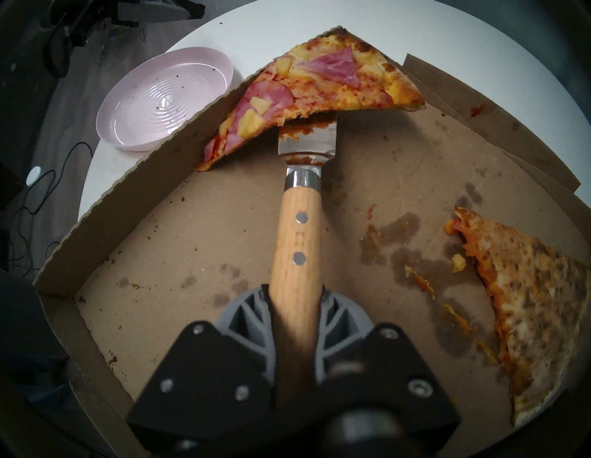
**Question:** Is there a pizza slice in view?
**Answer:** Yes

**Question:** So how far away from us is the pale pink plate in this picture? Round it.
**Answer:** 26 cm

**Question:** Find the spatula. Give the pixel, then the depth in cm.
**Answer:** column 297, row 239, 11 cm

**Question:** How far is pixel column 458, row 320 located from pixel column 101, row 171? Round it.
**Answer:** 38 cm

